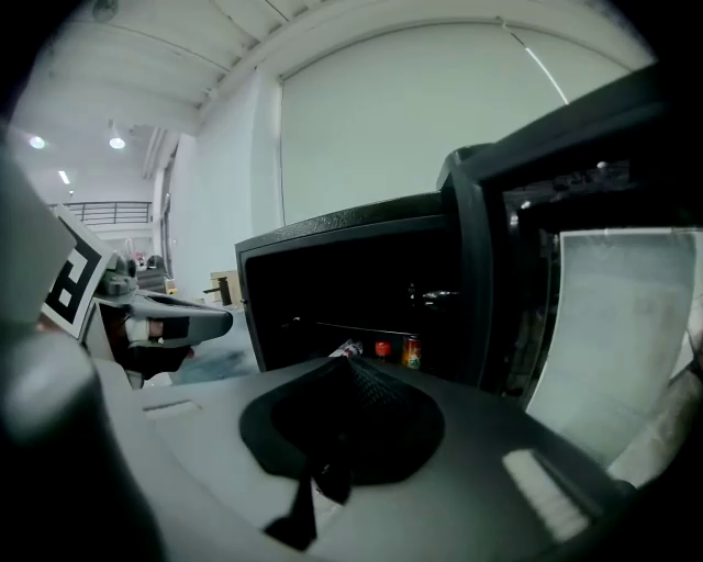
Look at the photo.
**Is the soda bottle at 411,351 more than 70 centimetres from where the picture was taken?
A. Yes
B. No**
B. No

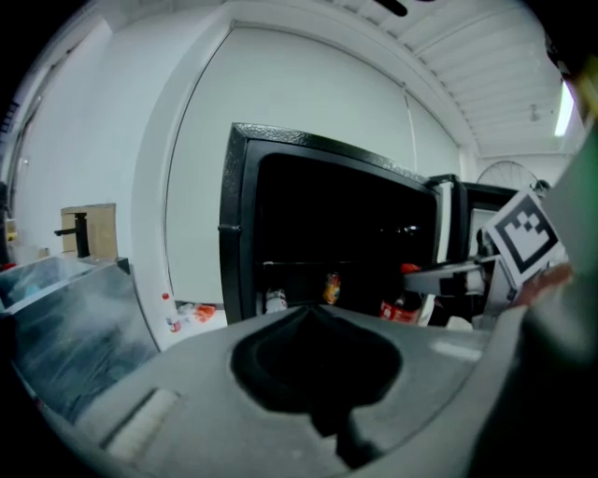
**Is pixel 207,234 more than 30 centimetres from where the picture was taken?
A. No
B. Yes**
B. Yes

